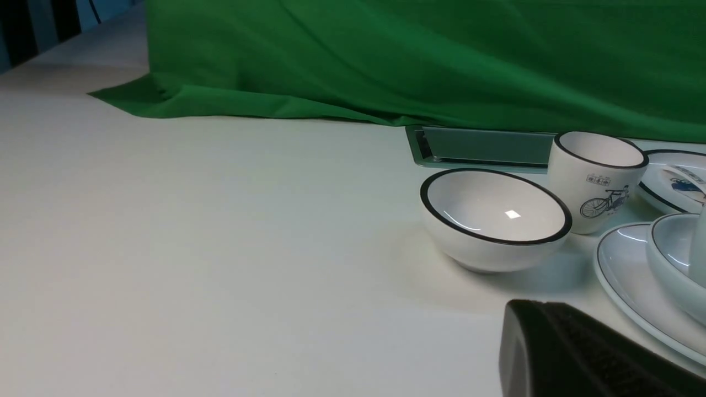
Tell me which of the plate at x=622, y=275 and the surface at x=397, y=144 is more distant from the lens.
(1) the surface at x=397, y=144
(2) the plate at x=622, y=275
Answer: 1
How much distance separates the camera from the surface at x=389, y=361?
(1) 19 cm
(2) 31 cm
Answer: 2
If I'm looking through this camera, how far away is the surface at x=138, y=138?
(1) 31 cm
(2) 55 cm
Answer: 2
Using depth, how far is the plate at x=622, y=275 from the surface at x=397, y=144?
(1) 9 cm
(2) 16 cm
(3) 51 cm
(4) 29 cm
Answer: 4
